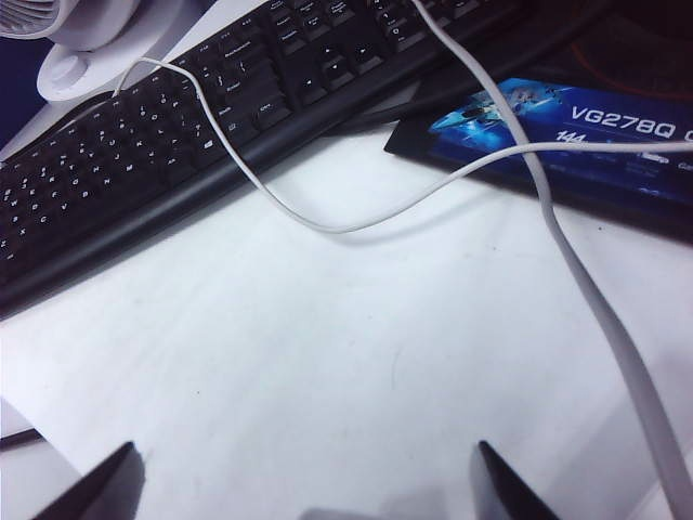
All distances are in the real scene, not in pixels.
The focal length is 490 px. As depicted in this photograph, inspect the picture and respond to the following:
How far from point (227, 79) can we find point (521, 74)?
195mm

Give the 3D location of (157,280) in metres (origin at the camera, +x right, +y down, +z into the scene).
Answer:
(-0.130, 0.014, 0.329)

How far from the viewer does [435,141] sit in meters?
0.269

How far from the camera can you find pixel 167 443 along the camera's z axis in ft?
0.863

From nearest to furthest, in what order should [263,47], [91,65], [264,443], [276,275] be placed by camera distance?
[264,443]
[276,275]
[263,47]
[91,65]

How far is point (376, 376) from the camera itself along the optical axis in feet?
0.768

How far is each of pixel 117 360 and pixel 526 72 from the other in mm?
292

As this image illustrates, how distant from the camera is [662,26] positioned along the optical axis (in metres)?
0.239

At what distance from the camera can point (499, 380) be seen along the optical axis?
211 millimetres

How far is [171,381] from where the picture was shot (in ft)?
0.924

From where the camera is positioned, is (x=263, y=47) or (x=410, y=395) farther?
(x=263, y=47)

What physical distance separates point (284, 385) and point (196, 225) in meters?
0.143

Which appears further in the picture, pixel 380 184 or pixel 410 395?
pixel 380 184

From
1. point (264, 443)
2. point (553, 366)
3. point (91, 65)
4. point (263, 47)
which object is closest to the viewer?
point (553, 366)

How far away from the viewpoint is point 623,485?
176mm

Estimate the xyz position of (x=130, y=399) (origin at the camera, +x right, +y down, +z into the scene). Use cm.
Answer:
(-12.9, 8.2, 28.8)

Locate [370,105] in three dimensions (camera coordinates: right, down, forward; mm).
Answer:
(11, -94, 303)

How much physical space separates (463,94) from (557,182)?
0.074 m

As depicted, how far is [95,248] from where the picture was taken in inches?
13.03

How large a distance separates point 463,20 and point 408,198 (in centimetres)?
10.7

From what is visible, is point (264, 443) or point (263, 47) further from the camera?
point (263, 47)

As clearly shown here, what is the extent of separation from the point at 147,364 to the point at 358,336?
0.136 metres

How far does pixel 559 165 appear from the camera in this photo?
0.769ft
